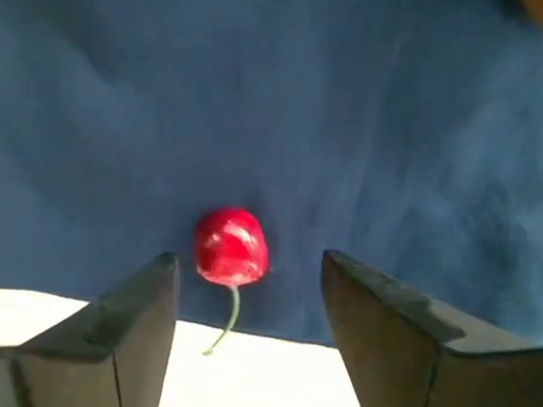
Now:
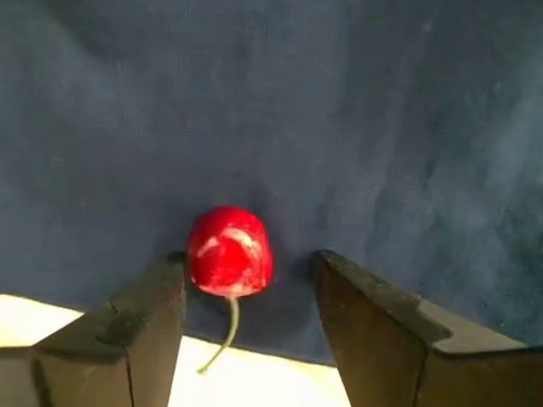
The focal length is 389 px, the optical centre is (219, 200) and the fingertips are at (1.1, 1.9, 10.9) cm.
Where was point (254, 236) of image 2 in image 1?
[251, 232]
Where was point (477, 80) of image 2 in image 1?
[442, 91]
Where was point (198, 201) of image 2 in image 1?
[199, 201]
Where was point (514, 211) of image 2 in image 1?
[476, 205]
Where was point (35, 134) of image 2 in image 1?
[50, 143]
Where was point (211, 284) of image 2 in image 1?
[215, 275]
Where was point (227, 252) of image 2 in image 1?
[228, 246]
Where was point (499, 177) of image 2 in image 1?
[462, 175]
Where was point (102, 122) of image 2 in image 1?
[111, 130]
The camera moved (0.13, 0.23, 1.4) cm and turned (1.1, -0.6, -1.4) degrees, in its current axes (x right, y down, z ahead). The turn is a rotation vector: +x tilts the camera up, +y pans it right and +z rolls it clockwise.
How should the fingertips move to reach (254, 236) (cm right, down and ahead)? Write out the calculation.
Match in image 1: (251, 232)
Lens distortion: small
With the camera's turn undone = (251, 232) rotated by (-1.1, 0.6, 1.4) degrees = (254, 240)
Shift in y = 240 - 236 = 4 px, too small to triangulate
Depth ≈ 10.1 cm
Right of the camera = (x - centre x) * depth / focal length = (254 - 219) * 10.1 / 389 = 0.9 cm
Down from the camera = (y - centre y) * depth / focal length = (236 - 200) * 10.1 / 389 = 0.9 cm
Offset = (right, down, depth) - fingertips = (0.9, 0.9, 10.1) - (1.1, 1.9, 10.9) = (-0.2, -1.0, -0.8) cm
If I closed now, would that point be between the fingertips? maybe
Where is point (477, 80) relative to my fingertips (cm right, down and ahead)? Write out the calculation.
Match in image 1: (442, 91)
Lens distortion: small
With the camera's turn undone = (442, 91) rotated by (-1.1, 0.6, 1.4) degrees = (449, 104)
Shift in x = 449 - 477 = -28 px
Pixels from centre = 449 - 219 = 230 px
Depth = (focal length * move right - pixels from centre * move ahead) / shift = (389 * 0.13 - 230 * 1.4) / (-28) = (50.57 - 322) / (-28) = -271.43 / (-28) = 9.7 cm
Right of the camera = (x - centre x) * depth / focal length = (477 - 219) * 9.7 / 389 = 6.4 cm
Down from the camera = (y - centre y) * depth / focal length = (80 - 200) * 9.7 / 389 = -3.0 cm
Offset = (right, down, depth) - fingertips = (6.4, -3.0, 9.7) - (1.1, 1.9, 10.9) = (5.3, -4.9, -1.2) cm
If I closed now, would that point be between the fingertips? no
